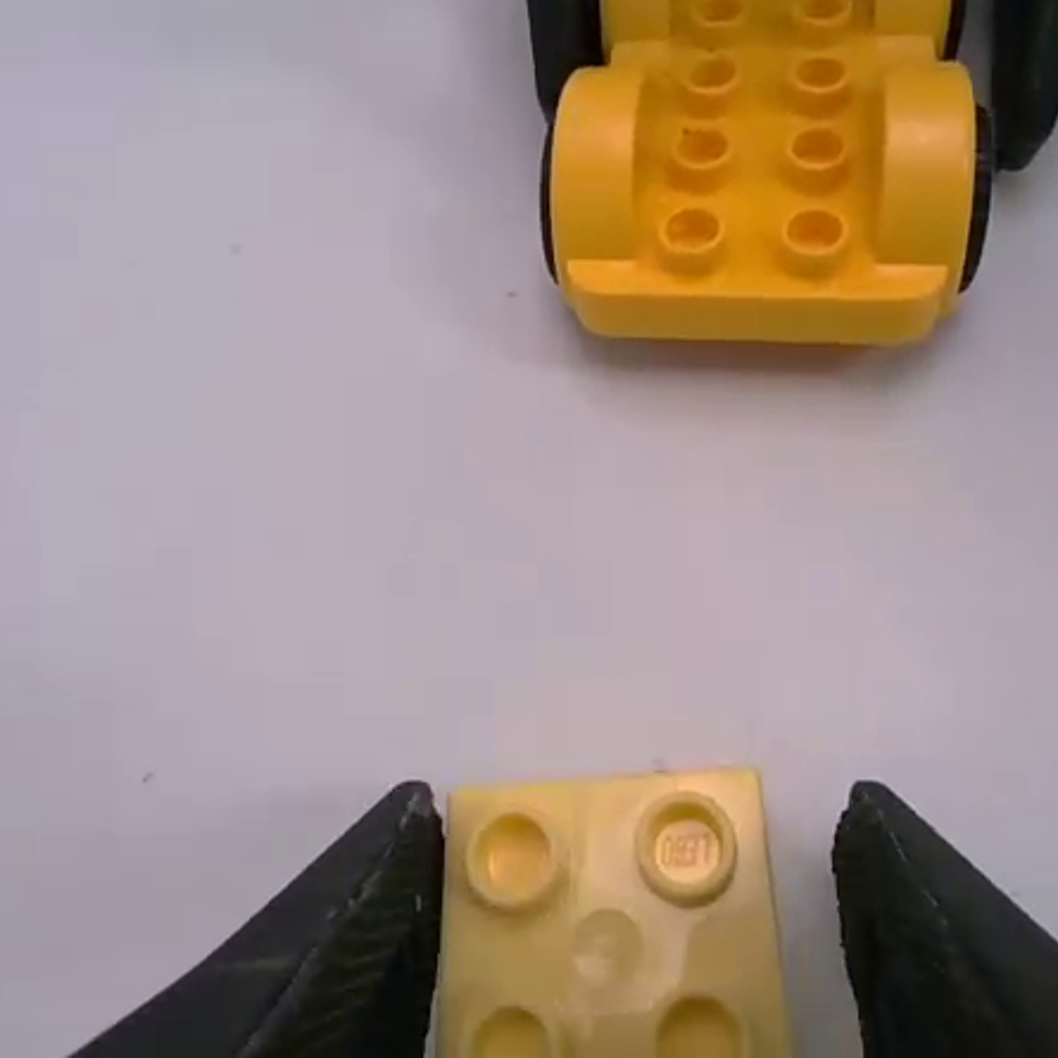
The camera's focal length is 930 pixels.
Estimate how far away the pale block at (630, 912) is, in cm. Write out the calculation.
True size ≈ 3.1 cm
Opposite edges: (443, 912), (773, 912)
Apparent size = 773 − 443 = 330 px
Distance from the camera = focal length × true size ÷ apparent size = 930 × 3.1 ÷ 330 = 8.7 cm
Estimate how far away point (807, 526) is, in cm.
12.8
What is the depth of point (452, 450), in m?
0.14
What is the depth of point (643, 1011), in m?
0.08
